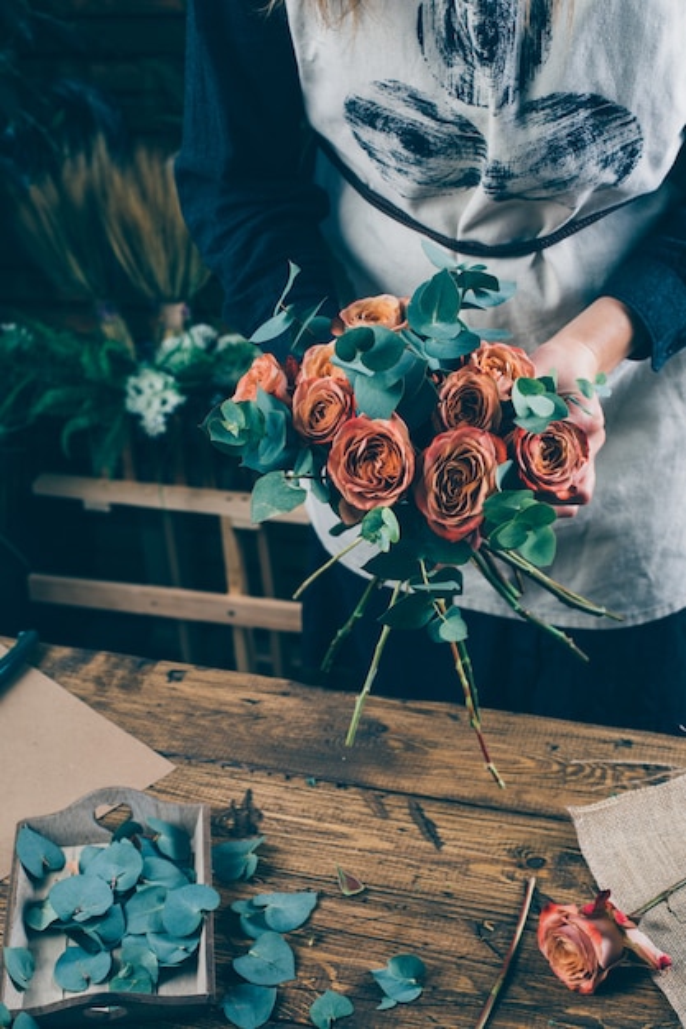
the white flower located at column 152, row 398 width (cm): 9
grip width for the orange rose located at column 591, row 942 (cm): 7
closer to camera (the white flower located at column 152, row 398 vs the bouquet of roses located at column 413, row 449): bouquet of roses
